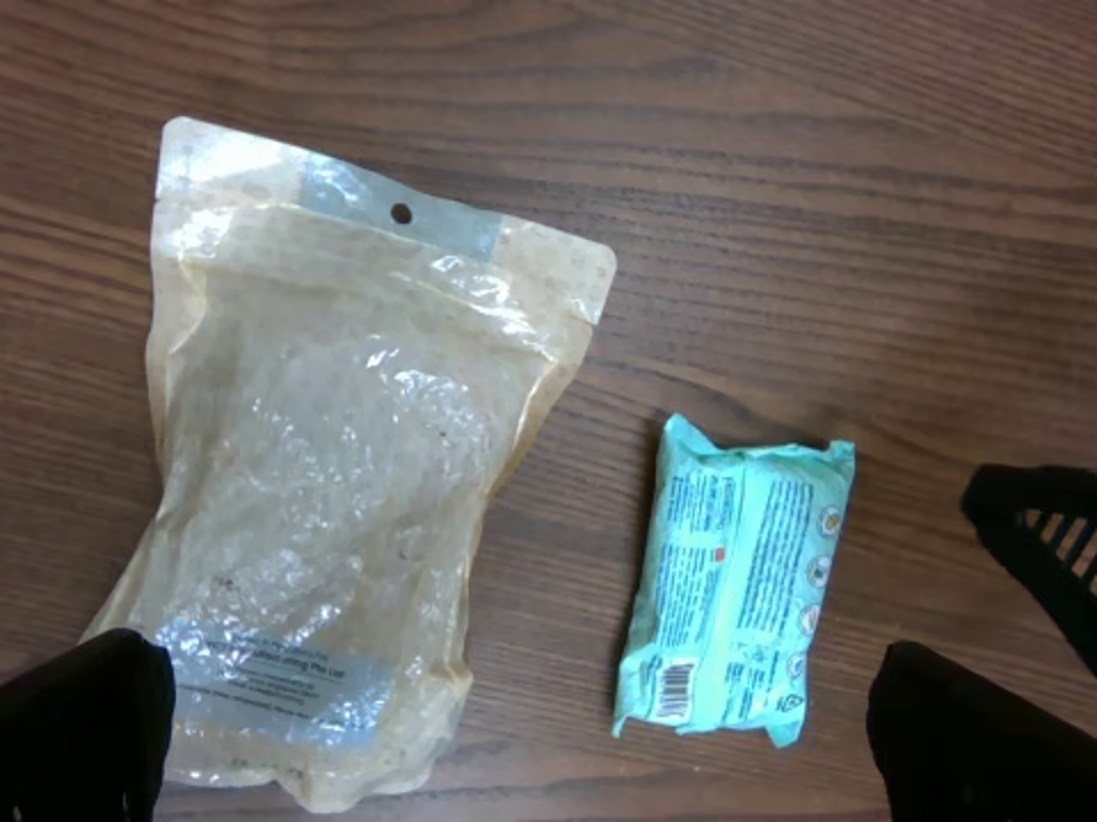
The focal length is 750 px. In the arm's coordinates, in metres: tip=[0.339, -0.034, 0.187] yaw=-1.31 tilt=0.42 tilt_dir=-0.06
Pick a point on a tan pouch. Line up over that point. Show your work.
Tan pouch: pixel (380, 311)
Where the gripper would land: (441, 485)
Offset right in the image ≈ -0.020 m
Offset up in the image ≈ 0.059 m
Image right, in the arm's axes = (cos(yaw), sin(yaw)) = (cos(-1.31), sin(-1.31)) = (0.258, -0.966)
Image up, in the arm's axes = (-sin(yaw), cos(yaw)) = (0.966, 0.258)
Move = offset right × image right + offset up × image up = -0.020 × (0.258, -0.966) + 0.059 × (0.966, 0.258) = (0.052, 0.035) m
Goal = tip + move = (0.339, -0.034) + (0.052, 0.035) = (0.391, 0.001) m
Length of the move = √(0.052² + 0.035²) = 0.063 m
Lined up before the move (within 0.02 m)? 0.063 ≥ 0.02, so no
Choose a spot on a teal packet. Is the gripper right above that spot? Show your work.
Teal packet: pixel (750, 501)
Where the gripper would land: (441, 485)
Offset right in the image ≈ 0.115 m
Offset up in the image ≈ -0.008 m
Image right, in the arm's axes = (cos(yaw), sin(yaw)) = (cos(-1.31), sin(-1.31)) = (0.258, -0.966)
Image up, in the arm's axes = (-sin(yaw), cos(yaw)) = (0.966, 0.258)
Move = offset right × image right + offset up × image up = 0.115 × (0.258, -0.966) + (-0.008) × (0.966, 0.258) = (0.022, -0.113) m
Goal = tip + move = (0.339, -0.034) + (0.022, -0.113) = (0.361, -0.147) m
Length of the move = √(0.022² + (-0.113)²) = 0.115 m
Lined up (within 0.02 m)? 0.115 ≥ 0.02, so no
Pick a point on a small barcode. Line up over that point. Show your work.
Small barcode: pixel (675, 695)
Where the gripper would land: (441, 485)
Offset right in the image ≈ 0.092 m
Offset up in the image ≈ -0.087 m
Image right, in the arm's axes = (cos(yaw), sin(yaw)) = (cos(-1.31), sin(-1.31)) = (0.258, -0.966)
Image up, in the arm's axes = (-sin(yaw), cos(yaw)) = (0.966, 0.258)
Move = offset right × image right + offset up × image up = 0.092 × (0.258, -0.966) + (-0.087) × (0.966, 0.258) = (-0.060, -0.111) m
Goal = tip + move = (0.339, -0.034) + (-0.060, -0.111) = (0.279, -0.145) m
Length of the move = √((-0.060)² + (-0.111)²) = 0.126 m
Lined up before the move (within 0.02 m)? 0.126 ≥ 0.02, so no
